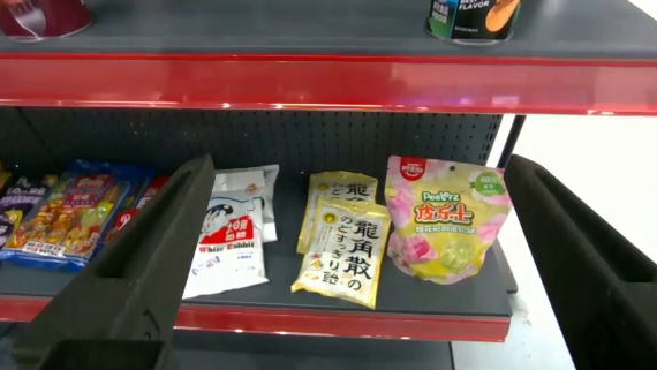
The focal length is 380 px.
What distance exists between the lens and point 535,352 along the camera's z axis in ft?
3.470

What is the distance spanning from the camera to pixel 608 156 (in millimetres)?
1570

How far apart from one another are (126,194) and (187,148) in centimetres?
14.2

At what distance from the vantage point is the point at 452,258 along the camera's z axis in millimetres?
572

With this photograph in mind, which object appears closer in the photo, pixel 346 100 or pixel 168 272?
pixel 168 272

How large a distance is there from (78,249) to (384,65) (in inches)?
24.28

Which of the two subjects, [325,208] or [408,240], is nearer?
[408,240]

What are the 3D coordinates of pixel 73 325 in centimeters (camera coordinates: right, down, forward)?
(-4.6, 2.5, 6.8)

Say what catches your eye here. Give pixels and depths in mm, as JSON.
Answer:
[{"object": "green-pink bag", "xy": [447, 223], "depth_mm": 543}, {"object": "yellow packet", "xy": [347, 250], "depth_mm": 625}, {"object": "white packet", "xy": [232, 244], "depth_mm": 625}]

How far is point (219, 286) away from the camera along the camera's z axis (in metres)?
0.597

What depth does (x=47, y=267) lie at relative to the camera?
25.02 inches

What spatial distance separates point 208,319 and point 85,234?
0.270 meters

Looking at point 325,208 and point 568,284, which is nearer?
point 568,284

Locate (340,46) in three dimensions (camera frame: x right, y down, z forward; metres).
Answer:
(0.009, -0.101, 0.276)

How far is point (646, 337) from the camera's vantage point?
69 mm

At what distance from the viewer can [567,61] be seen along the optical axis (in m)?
0.265

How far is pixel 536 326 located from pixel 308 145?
2.931ft

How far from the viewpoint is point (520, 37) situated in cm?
27.8
